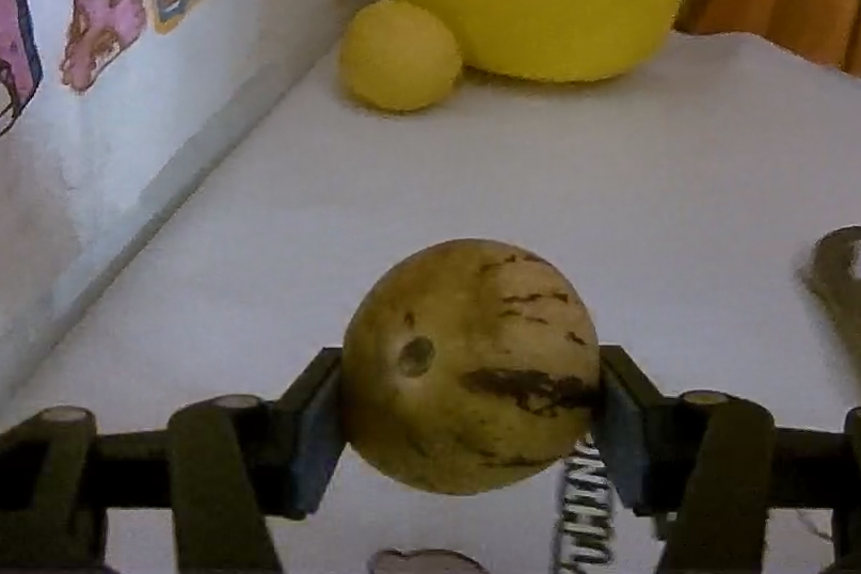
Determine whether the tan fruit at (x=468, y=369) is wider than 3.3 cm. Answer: Yes
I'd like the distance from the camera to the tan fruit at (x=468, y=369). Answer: 13 cm
